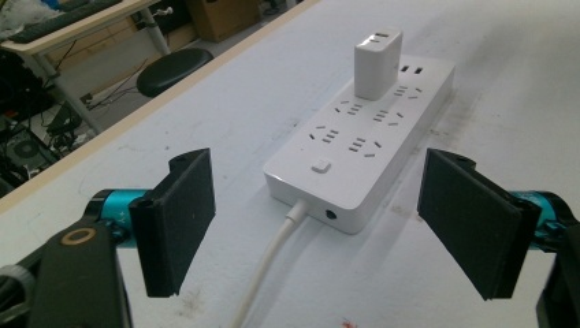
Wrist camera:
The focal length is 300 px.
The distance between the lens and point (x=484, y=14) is 42.6 centimetres.
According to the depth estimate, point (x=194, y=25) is 257.1 centimetres from the camera.
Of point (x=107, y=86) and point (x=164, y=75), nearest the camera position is point (x=164, y=75).
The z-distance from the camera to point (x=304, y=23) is 53.9 centimetres.
